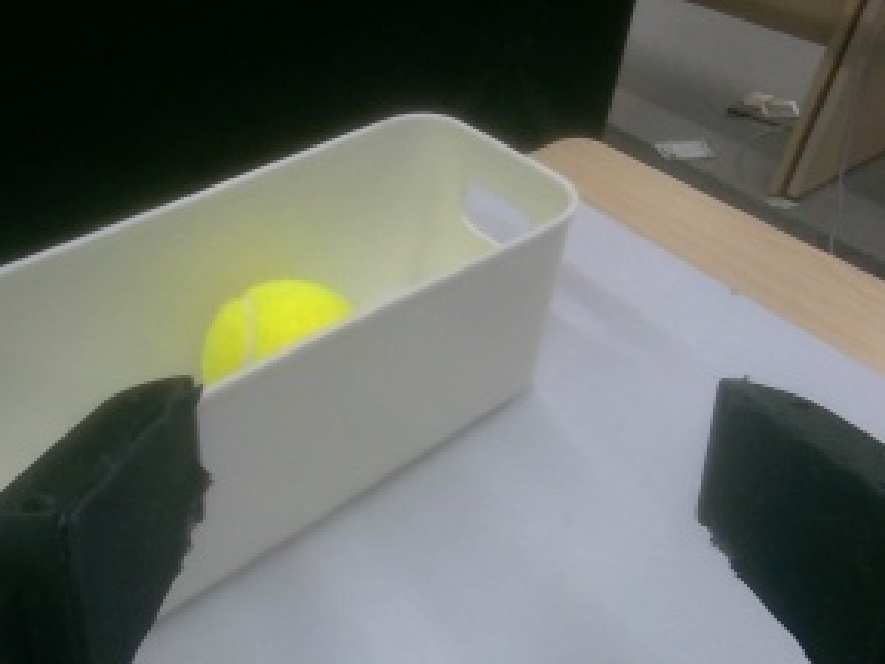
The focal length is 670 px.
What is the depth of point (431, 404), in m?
0.25
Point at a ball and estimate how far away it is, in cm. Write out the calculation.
Location: (271, 324)
Edges: (205, 350), (326, 290)
Apparent size = √((326 - 205)² + (350 - 290)²) = 135 px
Actual size ≈ 5.2 cm
Depth = focal length × actual size / apparent size = 670 × 5.2 / 135 = 25.8 cm
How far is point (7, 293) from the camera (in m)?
0.22
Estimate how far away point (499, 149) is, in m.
0.27
